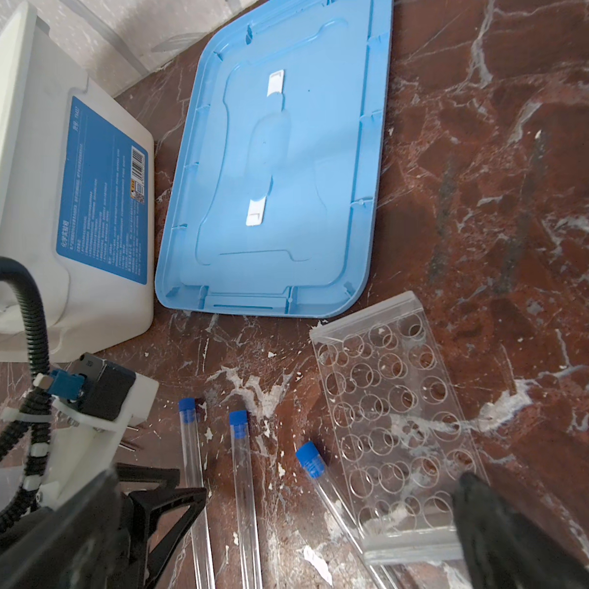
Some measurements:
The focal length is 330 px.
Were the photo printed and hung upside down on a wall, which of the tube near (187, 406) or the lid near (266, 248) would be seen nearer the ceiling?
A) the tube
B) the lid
A
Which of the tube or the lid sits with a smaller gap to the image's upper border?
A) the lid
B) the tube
A
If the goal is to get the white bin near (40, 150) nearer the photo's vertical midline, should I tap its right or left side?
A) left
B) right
A
